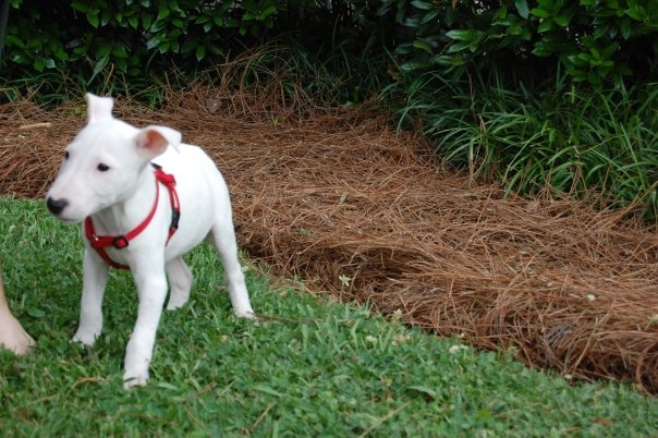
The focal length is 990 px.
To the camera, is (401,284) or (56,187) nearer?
(56,187)

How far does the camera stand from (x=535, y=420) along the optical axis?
3.85 metres

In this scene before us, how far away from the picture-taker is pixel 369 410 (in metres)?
3.77

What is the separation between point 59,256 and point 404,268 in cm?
188

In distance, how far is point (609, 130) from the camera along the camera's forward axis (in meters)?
6.66

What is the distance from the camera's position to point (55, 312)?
454cm

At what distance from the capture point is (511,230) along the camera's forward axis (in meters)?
5.98

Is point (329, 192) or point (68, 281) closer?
point (68, 281)

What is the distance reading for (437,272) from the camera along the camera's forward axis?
5.32 m

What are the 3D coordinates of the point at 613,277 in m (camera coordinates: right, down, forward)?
(1.56, 0.32, 5.41)

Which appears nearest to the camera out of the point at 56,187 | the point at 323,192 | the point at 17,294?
the point at 56,187

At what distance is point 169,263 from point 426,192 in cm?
241

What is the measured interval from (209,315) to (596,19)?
135 inches

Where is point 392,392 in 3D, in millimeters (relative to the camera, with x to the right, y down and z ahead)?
(255, 695, 3963)

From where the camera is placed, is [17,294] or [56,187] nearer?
[56,187]

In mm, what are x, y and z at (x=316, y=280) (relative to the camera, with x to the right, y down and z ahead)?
(-69, 339, 5457)

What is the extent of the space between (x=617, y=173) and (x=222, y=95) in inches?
133

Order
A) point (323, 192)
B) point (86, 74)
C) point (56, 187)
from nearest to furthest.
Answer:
1. point (56, 187)
2. point (323, 192)
3. point (86, 74)

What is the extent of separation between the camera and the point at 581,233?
5895mm

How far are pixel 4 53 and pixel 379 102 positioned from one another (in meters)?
3.01

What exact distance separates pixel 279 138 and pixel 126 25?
1.58 metres

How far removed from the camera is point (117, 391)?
12.5 feet

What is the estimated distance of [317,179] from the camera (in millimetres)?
6840
